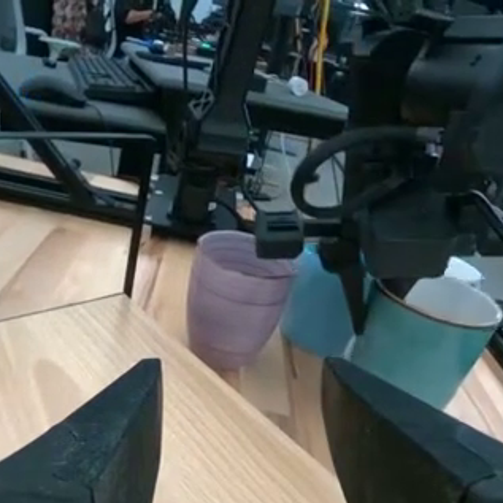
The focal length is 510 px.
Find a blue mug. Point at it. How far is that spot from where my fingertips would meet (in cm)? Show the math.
Where the fingertips would meet: at (248, 376), depth ≈ 10.9 cm
Blue mug: at (422, 340), depth ≈ 36.1 cm
Forward = object depth - fingertip depth = 36.1 - 10.9 = 25.2 cm
Right of the fingertips ≈ 14.8 cm
Down from the fingertips ≈ 1.8 cm
Distance = √(forward² + right² + down²) = √(25.2² + 14.8² + 1.8²) = 29.3 cm
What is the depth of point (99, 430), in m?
0.07
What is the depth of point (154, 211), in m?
0.69
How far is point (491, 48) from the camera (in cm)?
26.8
